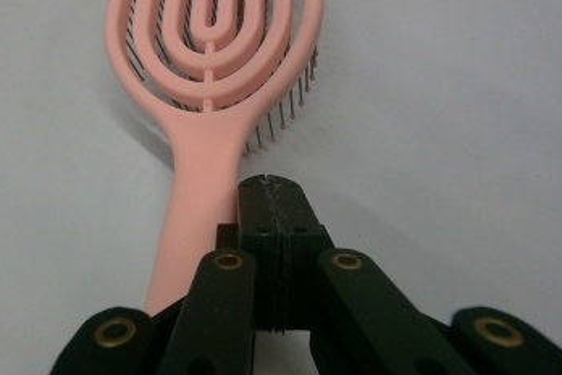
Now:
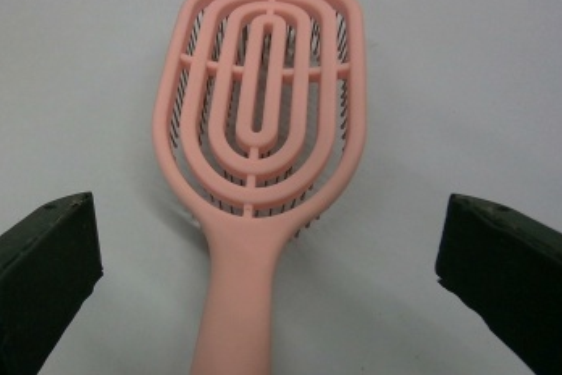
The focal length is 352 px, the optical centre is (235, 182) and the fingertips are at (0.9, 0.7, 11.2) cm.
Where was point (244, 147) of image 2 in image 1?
[200, 44]
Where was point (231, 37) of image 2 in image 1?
out of view
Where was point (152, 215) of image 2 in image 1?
[123, 131]
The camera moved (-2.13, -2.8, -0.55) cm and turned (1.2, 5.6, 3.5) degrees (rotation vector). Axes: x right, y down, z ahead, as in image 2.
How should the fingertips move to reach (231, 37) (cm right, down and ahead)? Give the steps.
Same point in image 1: out of view, so can't triangulate
Depth by eye ≈ 11.9 cm
Right of the camera = (x − centre x) × depth ÷ focal length = (231 − 235) × 11.9 ÷ 352 = -0.1 cm
Down from the camera = (y − centre y) × depth ÷ focal length = (37 − 182) × 11.9 ÷ 352 = -4.9 cm
From the fingertips = (right, down, depth) − fingertips = (-0.1, -4.9, 11.9) − (0.9, 0.7, 11.2) = (-1.0, -5.6, 0.7) cm
If I closed now, would that point be between the fingertips? no
